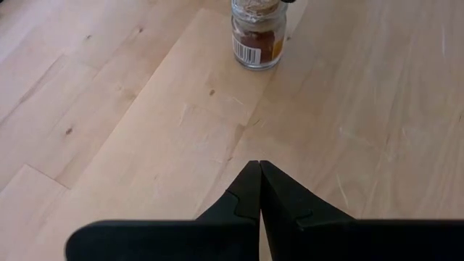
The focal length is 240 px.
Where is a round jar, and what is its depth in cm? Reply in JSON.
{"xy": [258, 14], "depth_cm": 15.3}
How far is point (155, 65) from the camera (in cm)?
20.3
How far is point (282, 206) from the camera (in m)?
0.065
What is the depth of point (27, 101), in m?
0.198
